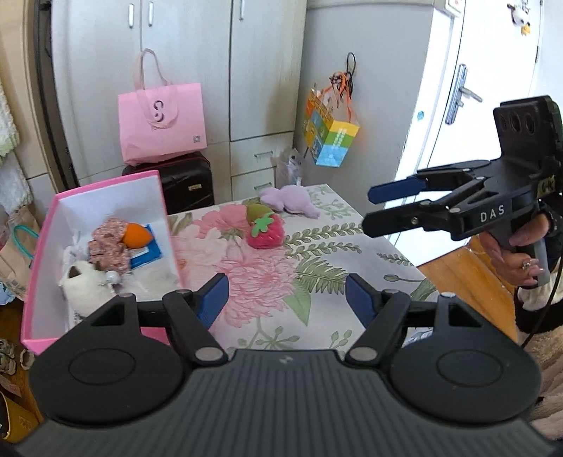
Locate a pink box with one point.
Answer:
[161, 211]

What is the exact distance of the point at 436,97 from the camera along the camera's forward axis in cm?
64.0

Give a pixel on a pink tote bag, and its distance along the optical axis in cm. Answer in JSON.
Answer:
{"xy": [162, 123], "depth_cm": 81.0}

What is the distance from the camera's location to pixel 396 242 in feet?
3.391

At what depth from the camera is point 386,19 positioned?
0.613 metres

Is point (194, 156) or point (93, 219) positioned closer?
point (93, 219)

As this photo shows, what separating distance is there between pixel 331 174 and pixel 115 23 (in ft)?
3.526

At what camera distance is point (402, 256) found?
18.08 inches

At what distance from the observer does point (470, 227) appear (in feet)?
0.430

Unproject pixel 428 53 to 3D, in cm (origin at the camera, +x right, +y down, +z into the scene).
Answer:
(40.1, -45.3, 54.1)

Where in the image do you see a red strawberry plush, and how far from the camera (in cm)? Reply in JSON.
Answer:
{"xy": [265, 230], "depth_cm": 42.7}

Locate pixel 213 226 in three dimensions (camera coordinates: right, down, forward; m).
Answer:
(-0.130, 0.016, 0.473)

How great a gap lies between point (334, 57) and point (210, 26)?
50.6 centimetres

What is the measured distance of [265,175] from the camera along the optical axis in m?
1.374

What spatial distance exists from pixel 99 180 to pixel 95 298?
33.82 inches

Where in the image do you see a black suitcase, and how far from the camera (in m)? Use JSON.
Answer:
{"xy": [190, 183], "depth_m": 0.893}

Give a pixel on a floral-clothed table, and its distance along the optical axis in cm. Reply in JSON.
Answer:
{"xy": [317, 266], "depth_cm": 42.0}

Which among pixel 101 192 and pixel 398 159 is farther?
pixel 398 159

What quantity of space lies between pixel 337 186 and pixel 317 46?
2.081 feet

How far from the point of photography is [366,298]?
0.355 feet

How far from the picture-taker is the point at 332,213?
542 millimetres

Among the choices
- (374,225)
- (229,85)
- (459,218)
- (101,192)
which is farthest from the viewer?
(229,85)

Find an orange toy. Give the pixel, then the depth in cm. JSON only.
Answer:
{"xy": [135, 235], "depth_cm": 35.8}
